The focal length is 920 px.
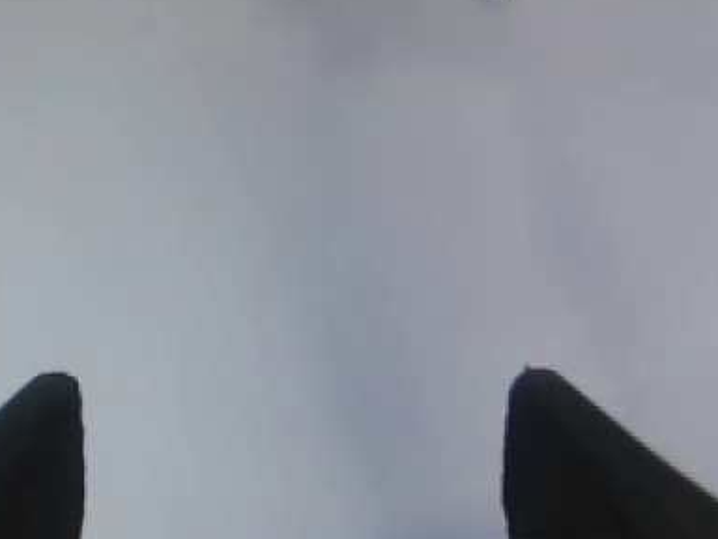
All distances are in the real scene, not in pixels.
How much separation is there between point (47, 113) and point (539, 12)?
0.202m

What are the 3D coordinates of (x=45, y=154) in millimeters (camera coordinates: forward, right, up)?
(340, -119, 43)

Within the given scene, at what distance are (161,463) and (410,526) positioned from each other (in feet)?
0.326

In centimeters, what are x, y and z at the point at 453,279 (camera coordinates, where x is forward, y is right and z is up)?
(37.3, 3.7, -0.4)

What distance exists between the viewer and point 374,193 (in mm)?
366

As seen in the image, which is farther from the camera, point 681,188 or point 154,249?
point 681,188

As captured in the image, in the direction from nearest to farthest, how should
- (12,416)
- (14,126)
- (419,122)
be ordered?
(12,416)
(14,126)
(419,122)

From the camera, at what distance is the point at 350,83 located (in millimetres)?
364

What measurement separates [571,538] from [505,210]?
0.283 meters

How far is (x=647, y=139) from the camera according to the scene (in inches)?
15.31

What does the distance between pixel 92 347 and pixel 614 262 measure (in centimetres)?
21.0

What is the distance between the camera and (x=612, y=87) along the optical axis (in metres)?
0.386

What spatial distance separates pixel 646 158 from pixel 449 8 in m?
0.101

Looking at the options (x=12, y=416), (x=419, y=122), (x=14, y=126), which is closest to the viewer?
(x=12, y=416)

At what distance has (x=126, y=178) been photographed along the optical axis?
34.6 cm

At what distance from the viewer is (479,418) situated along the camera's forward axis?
37.5 cm

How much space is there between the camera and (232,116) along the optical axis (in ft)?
1.163

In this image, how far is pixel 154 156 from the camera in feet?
1.143

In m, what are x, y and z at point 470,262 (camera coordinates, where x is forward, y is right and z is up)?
(0.374, 0.044, 0.003)

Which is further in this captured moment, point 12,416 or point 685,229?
point 685,229

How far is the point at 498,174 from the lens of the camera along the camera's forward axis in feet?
1.234
